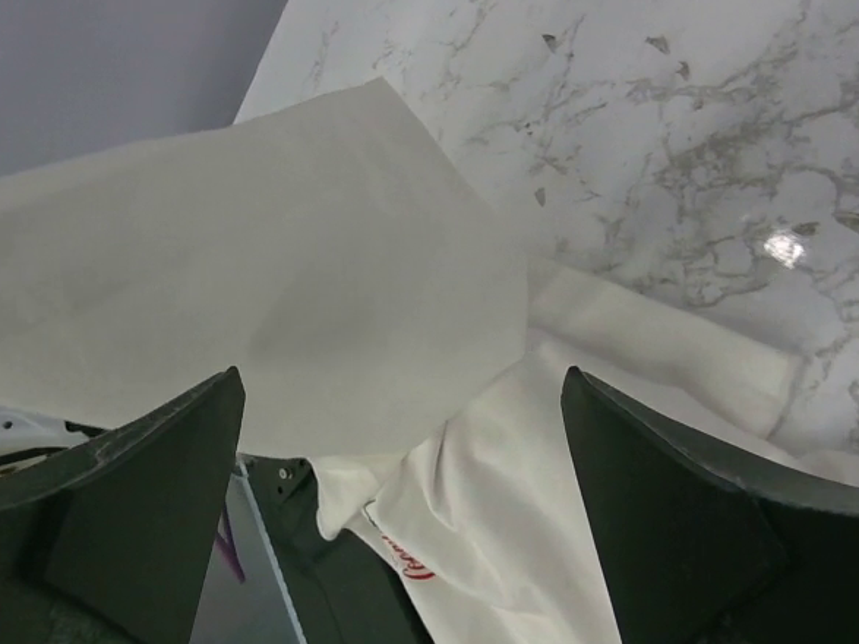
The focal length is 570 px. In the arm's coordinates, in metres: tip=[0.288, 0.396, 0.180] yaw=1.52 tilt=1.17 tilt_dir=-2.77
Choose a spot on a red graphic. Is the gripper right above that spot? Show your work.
Red graphic: pixel (413, 571)
Where the gripper would land: (650, 383)
Offset right in the image ≈ -0.157 m
Offset up in the image ≈ -0.117 m
Image right, in the arm's axes = (cos(yaw), sin(yaw)) = (cos(1.52), sin(1.52)) = (0.051, 0.999)
Image up, in the arm's axes = (-sin(yaw), cos(yaw)) = (-0.999, 0.051)
Move = offset right × image right + offset up × image up = -0.157 × (0.051, 0.999) + (-0.117) × (-0.999, 0.051) = (0.109, -0.163) m
New position = tip + move = (0.288, 0.396) + (0.109, -0.163) = (0.397, 0.233) m
Distance to move = √(0.109² + (-0.163)²) = 0.196 m
Lined up (within 0.02 m)? 0.196 ≥ 0.02, so no
